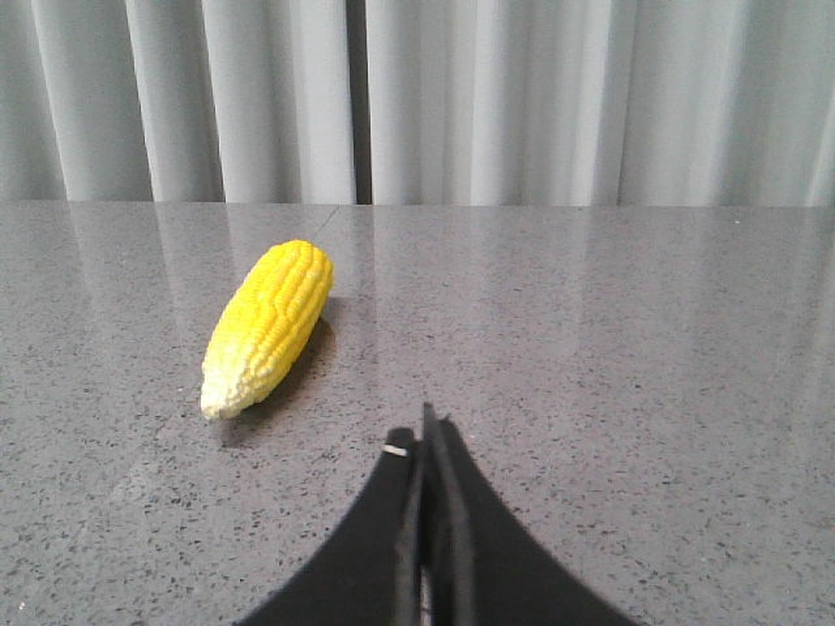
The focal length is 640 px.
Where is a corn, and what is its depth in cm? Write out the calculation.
Pixel: (268, 320)
Edges: (223, 311), (300, 353)
Span in pixels = √((300 - 223)² + (353 - 311)²) = 88 px
Real span ≈ 4.6 cm
Depth = focal length · real span / span in pixels = 640 · 4.6 / 88 = 33.5 cm
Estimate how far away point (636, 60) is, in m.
0.680
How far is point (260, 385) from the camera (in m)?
0.305
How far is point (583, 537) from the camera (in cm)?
23.7
